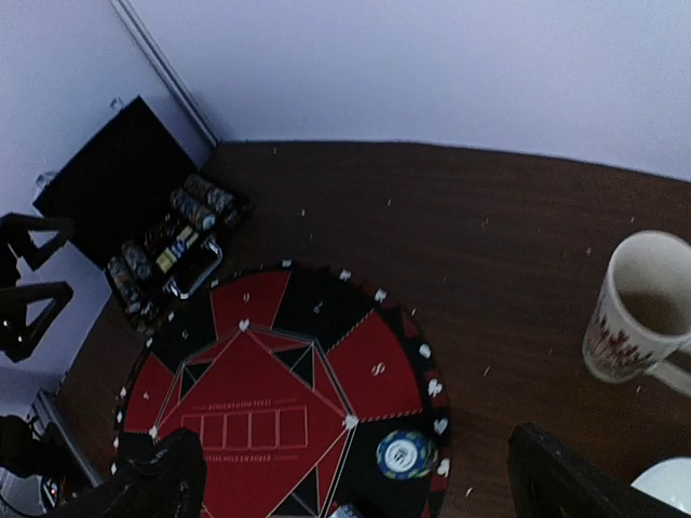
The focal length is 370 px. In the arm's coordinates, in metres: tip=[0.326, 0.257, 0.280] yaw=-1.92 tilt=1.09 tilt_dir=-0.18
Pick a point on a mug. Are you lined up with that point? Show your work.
Mug: pixel (634, 339)
Spot straight below the gripper: (445, 479)
Offset right in the picture ~ 0.160 m
Offset up in the picture ~ 0.061 m
Picture right, in the arm's axes = (cos(yaw), sin(yaw)) = (cos(-1.92), sin(-1.92)) = (-0.342, -0.940)
Picture up, in the arm's axes = (-sin(yaw), cos(yaw)) = (0.940, -0.342)
Move = offset right * picture right + offset up * picture up = 0.160 * (-0.342, -0.940) + 0.061 * (0.940, -0.342) = (0.003, -0.171) m
Target = tip + move = (0.326, 0.257) + (0.003, -0.171) = (0.329, 0.086) m
Distance to move = sqrt(0.003**2 + (-0.171)**2) = 0.171 m
Lined up (within 0.02 m)? 0.171 >= 0.02, so no
